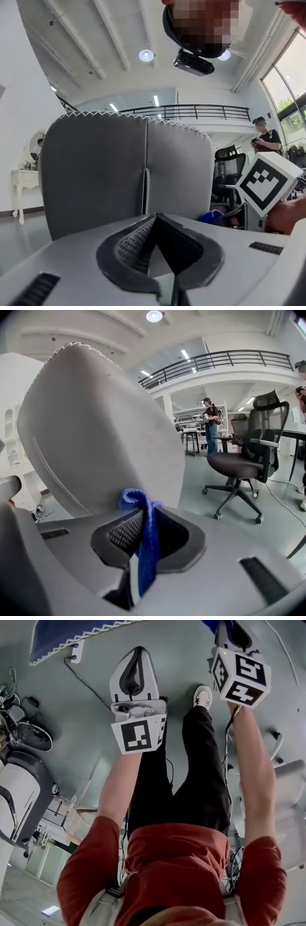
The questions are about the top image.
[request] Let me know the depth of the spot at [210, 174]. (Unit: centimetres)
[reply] ~19.4cm
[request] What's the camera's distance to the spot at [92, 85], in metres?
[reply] ~5.299m
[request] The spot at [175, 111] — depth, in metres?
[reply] ~4.425m
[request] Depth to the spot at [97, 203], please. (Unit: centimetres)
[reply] ~13.0cm
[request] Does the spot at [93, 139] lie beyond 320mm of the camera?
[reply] no
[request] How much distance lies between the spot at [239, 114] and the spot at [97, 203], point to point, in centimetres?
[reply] ~585.7cm
